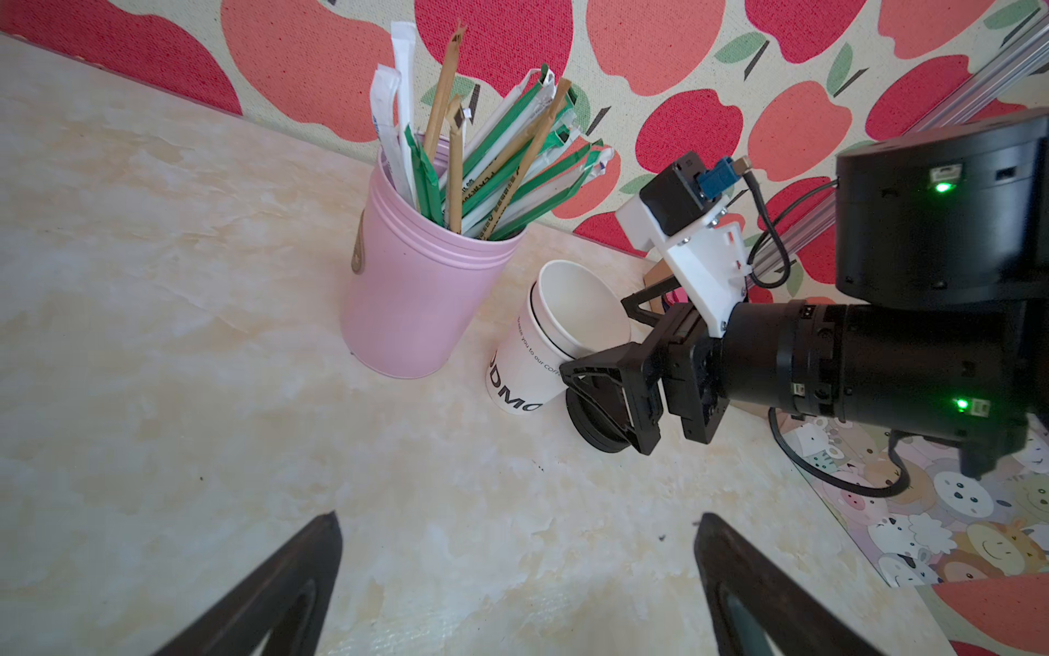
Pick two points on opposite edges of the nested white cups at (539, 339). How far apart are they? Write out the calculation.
True size ~ 13.9 cm
Opposite edges: (486, 382), (606, 287)
Apparent size = sqrt((606 - 486)**2 + (382 - 287)**2) = 153 px
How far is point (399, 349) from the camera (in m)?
0.291
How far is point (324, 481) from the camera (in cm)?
25.1
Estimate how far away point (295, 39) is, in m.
0.391
